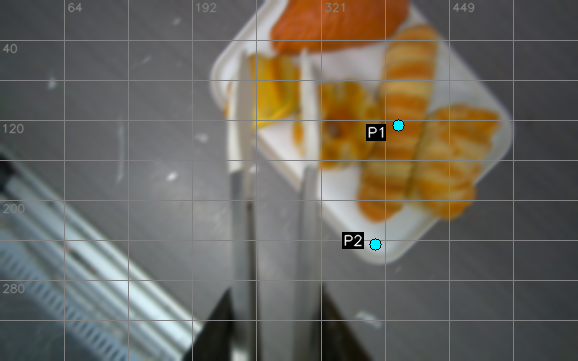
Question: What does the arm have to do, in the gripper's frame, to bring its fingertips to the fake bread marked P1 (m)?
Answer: 0.130 right, 0.043 up, 0.150 forward

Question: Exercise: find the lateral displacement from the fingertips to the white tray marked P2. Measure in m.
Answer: 0.126 right

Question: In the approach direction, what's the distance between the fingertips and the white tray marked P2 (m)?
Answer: 0.130

